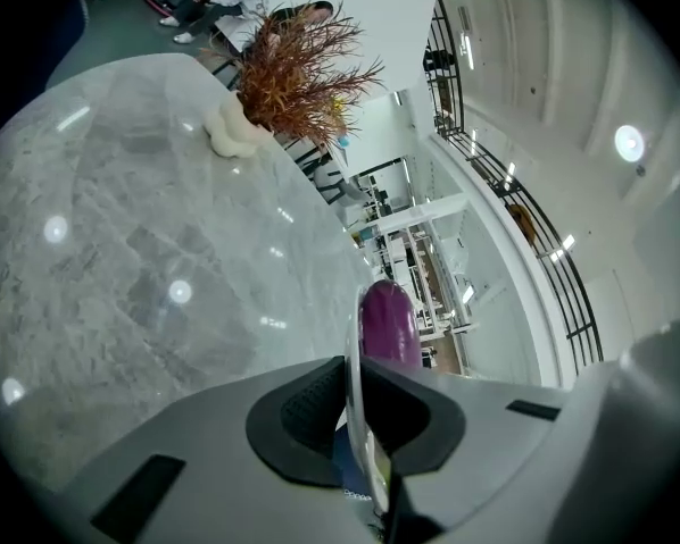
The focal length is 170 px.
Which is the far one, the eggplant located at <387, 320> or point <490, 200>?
Point <490, 200>
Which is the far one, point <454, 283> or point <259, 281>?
Point <454, 283>
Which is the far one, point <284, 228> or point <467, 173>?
Point <467, 173>
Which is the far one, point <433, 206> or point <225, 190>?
Point <433, 206>
